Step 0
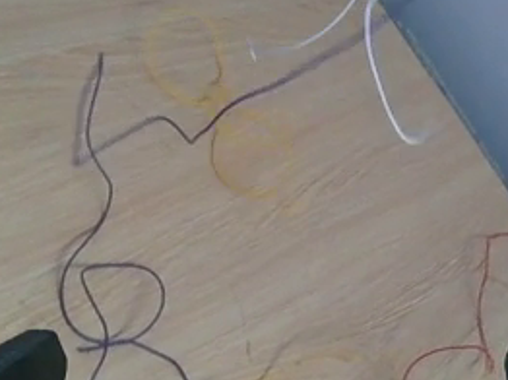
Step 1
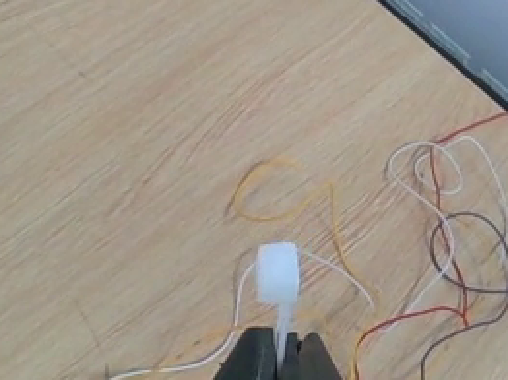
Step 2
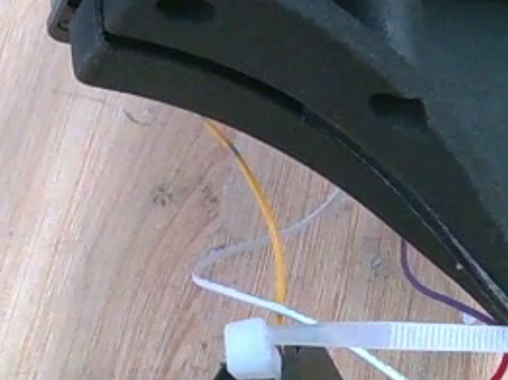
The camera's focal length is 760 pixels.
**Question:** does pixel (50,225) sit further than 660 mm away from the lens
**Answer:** no

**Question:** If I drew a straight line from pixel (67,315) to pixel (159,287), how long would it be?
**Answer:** 40 mm

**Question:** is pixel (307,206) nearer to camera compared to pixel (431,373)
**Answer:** no

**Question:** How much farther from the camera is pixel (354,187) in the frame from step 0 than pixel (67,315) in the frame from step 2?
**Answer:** 391 mm

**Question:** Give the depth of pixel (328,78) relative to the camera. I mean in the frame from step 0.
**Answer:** 730 mm

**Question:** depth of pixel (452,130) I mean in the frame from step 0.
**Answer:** 804 mm

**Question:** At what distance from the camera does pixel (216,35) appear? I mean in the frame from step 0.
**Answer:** 672 mm

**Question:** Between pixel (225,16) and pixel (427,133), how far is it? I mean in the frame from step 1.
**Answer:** 184 mm

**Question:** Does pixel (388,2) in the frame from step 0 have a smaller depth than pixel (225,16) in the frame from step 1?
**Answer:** no

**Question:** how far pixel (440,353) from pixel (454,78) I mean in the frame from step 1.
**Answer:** 261 mm

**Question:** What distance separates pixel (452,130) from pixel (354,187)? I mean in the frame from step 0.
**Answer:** 188 mm

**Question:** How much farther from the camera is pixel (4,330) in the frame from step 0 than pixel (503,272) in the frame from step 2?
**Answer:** 317 mm

